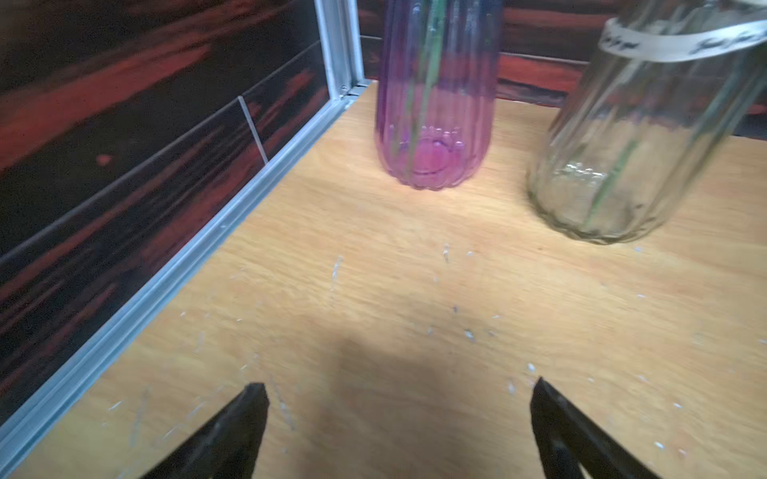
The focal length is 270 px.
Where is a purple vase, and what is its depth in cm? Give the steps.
Pixel: (434, 123)
Endpoints: (378, 89), (495, 97)
Span in the image = √((495 - 378)² + (97 - 89)²) = 117 px
Real span ≈ 9.3 cm
Depth = focal length × real span / span in the image = 270 × 9.3 / 117 = 21.5 cm
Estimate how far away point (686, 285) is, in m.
0.190
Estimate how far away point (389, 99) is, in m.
0.211
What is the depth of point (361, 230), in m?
0.224
